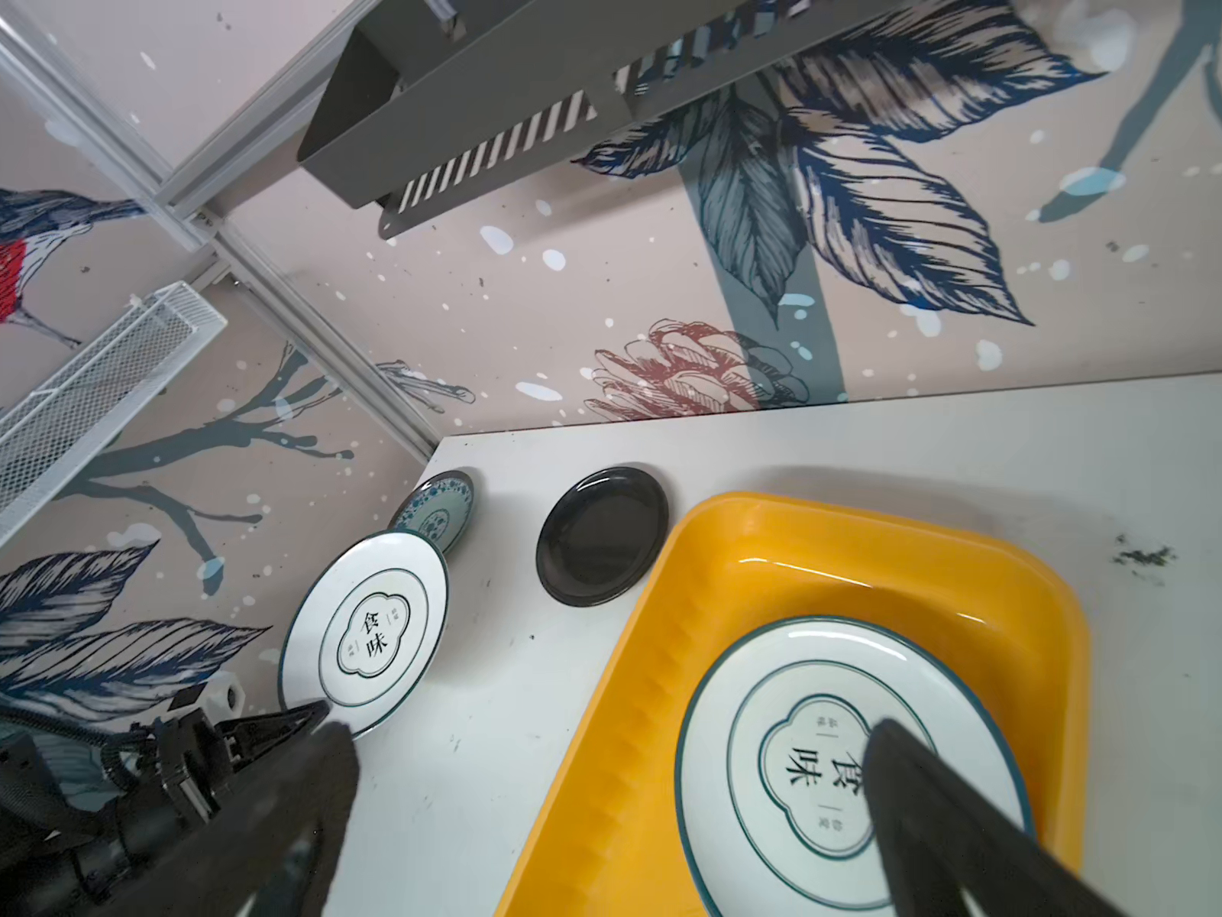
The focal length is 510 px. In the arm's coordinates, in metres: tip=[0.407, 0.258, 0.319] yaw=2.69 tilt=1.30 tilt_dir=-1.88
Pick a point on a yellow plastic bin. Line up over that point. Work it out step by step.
Yellow plastic bin: at (753, 525)
Spot straight below the gripper: below the image
Gap right in the image ≈ -0.001 m
Gap up in the image ≈ 0.224 m
Image right, in the arm's axes = (cos(yaw), sin(yaw)) = (cos(2.69), sin(2.69)) = (-0.900, 0.436)
Image up, in the arm's axes = (-sin(yaw), cos(yaw)) = (-0.436, -0.900)
Move = gap right × image right + gap up × image up = -0.001 × (-0.900, 0.436) + 0.224 × (-0.436, -0.900) = (-0.097, -0.202) m
New position = tip + move = (0.407, 0.258) + (-0.097, -0.202) = (0.310, 0.056) m
Length of the move = √((-0.097)² + (-0.202)²) = 0.224 m
Lined up before the move (within 0.02 m)? 0.224 ≥ 0.02, so no
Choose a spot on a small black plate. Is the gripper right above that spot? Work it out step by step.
Small black plate: at (602, 535)
Spot straight below the gripper: below the image
Gap right in the image ≈ -0.159 m
Gap up in the image ≈ 0.295 m
Image right, in the arm's axes = (cos(yaw), sin(yaw)) = (cos(2.69), sin(2.69)) = (-0.900, 0.436)
Image up, in the arm's axes = (-sin(yaw), cos(yaw)) = (-0.436, -0.900)
Move = gap right × image right + gap up × image up = -0.159 × (-0.900, 0.436) + 0.295 × (-0.436, -0.900) = (0.014, -0.335) m
New position = tip + move = (0.407, 0.258) + (0.014, -0.335) = (0.421, -0.077) m
Length of the move = √(0.014² + (-0.335)²) = 0.335 m
Lined up (within 0.02 m)? 0.335 ≥ 0.02, so no
